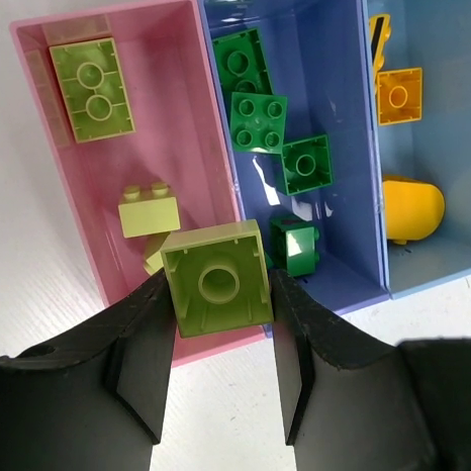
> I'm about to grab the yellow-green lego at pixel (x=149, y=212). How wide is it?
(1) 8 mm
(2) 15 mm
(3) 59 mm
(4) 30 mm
4
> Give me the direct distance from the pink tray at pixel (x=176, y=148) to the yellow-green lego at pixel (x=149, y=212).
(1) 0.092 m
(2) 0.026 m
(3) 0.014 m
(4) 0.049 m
4
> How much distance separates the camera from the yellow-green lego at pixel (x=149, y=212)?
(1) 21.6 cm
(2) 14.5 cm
1
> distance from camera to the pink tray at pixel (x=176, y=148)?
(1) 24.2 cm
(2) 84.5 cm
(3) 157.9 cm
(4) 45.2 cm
1
